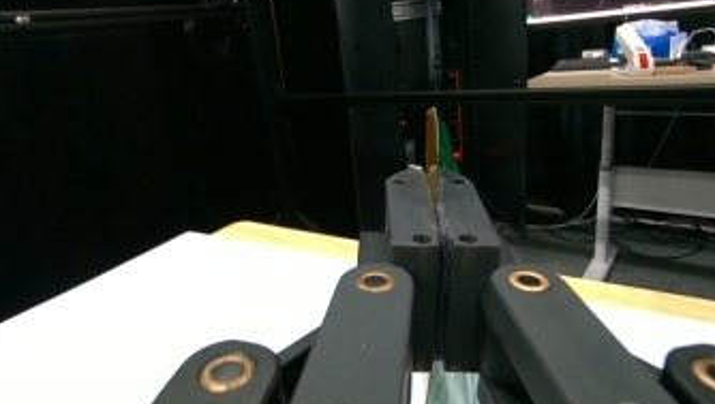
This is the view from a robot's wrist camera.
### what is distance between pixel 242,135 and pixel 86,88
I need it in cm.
roughly 50.7cm

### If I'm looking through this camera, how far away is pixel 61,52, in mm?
roughly 1206mm

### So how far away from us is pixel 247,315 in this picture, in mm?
roughly 530mm

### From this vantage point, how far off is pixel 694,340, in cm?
roughly 37.2cm

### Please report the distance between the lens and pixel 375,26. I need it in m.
roughly 1.577m

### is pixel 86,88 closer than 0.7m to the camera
no

